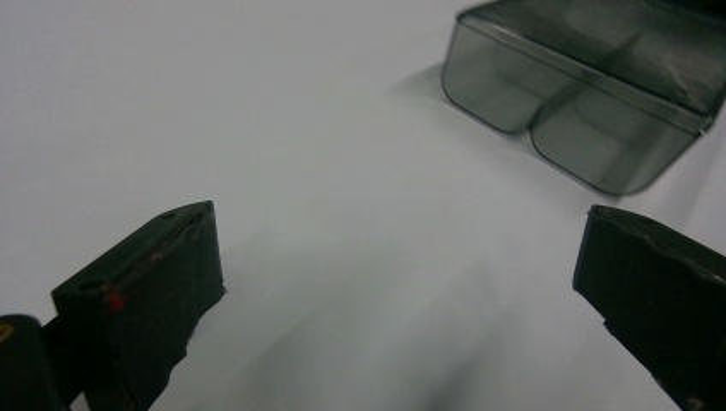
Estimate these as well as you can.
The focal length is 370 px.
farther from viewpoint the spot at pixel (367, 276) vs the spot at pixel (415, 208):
The spot at pixel (415, 208)
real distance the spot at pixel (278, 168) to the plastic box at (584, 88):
15 cm
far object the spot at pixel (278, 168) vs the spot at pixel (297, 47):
The spot at pixel (297, 47)
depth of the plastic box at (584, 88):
17 cm
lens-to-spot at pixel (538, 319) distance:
14 cm
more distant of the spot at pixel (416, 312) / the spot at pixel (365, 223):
The spot at pixel (365, 223)
